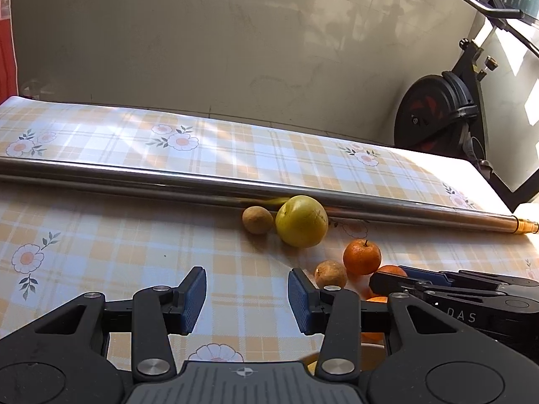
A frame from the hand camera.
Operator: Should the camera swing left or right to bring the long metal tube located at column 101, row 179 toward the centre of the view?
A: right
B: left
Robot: B: left
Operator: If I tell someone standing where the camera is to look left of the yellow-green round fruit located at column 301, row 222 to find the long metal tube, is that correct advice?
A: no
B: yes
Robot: B: yes
